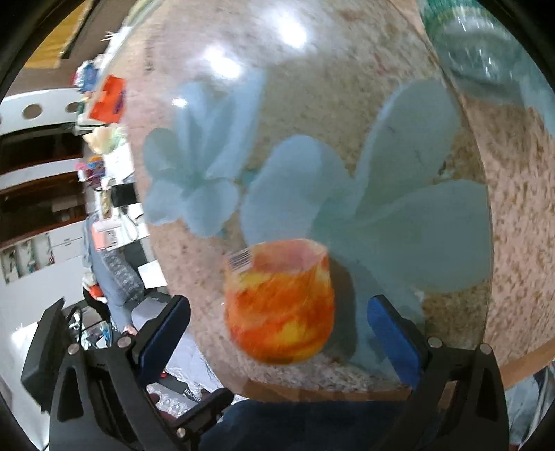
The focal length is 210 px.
Measured from the camera, the farther of pixel (384, 198) and pixel (154, 184) is pixel (154, 184).
Measured from the camera, the farther of pixel (253, 237) and pixel (293, 118) is pixel (253, 237).
Along the camera's viewing axis, pixel (307, 247) is 133mm out.
Looking through the camera, pixel (398, 280) is about 120mm away.
Measured point to point, pixel (154, 184) and pixel (320, 171) are 185mm apart.
The camera is separated from pixel (320, 171) by 126mm.
The distance separating pixel (293, 118) and pixel (253, 237) is roughly 90mm.
The distance from pixel (398, 280) to pixel (384, 198) is 54mm.
